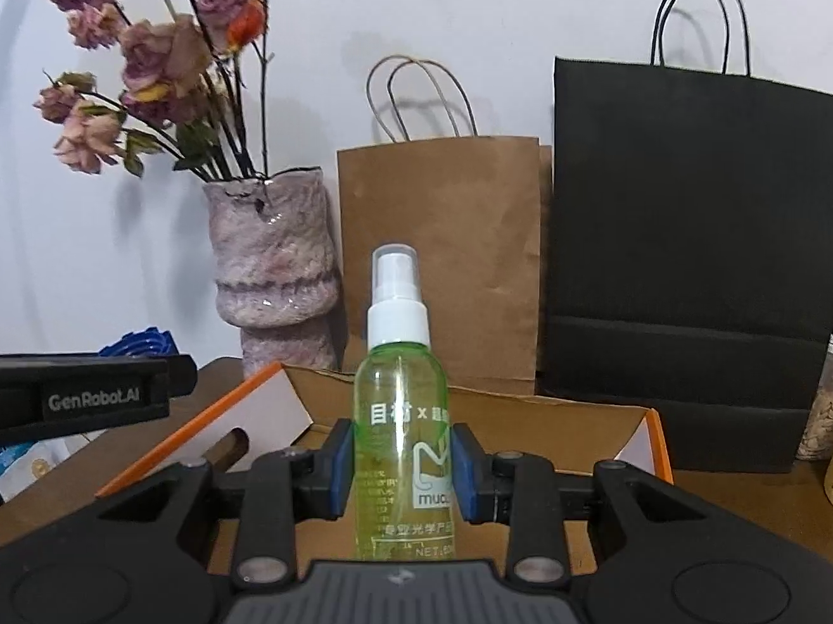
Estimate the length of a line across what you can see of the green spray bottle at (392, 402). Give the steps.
Actual span ≈ 2.8 cm
Endpoints: (353, 404), (446, 401)
Apparent span = sqrt((446 - 353)^2 + (404 - 401)^2) = 93 px
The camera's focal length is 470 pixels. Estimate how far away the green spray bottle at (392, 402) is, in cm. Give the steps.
Depth = focal length * actual span / apparent span = 470 * 2.8 / 93 = 14.2 cm
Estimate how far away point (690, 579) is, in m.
0.047
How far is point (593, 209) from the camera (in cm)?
32.5
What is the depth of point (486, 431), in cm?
37.9
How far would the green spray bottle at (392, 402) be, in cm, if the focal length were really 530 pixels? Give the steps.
Depth = focal length * actual span / apparent span = 530 * 2.8 / 93 = 16.0 cm
